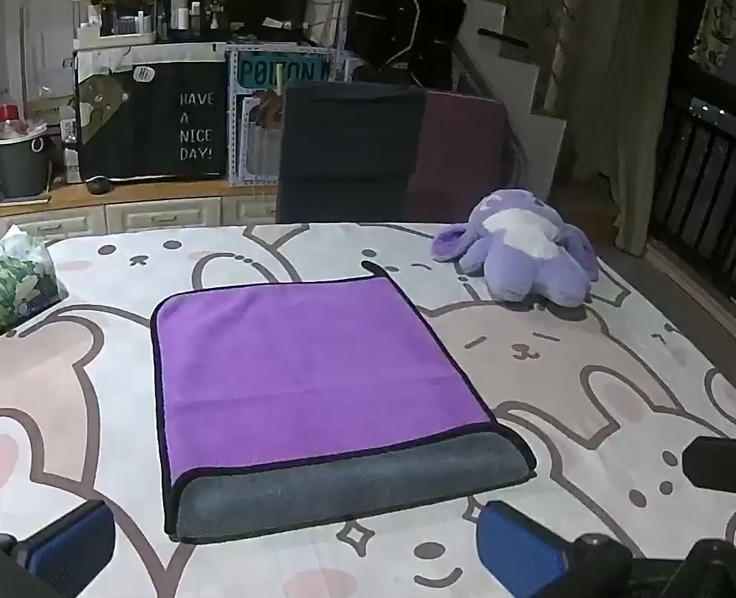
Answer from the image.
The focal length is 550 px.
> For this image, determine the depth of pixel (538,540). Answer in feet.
about 0.3 feet
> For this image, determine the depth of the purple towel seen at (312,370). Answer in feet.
about 1.7 feet
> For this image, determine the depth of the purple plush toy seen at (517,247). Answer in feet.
about 2.3 feet
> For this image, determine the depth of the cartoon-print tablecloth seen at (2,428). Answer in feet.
about 1.3 feet
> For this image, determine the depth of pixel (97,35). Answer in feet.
about 5.9 feet
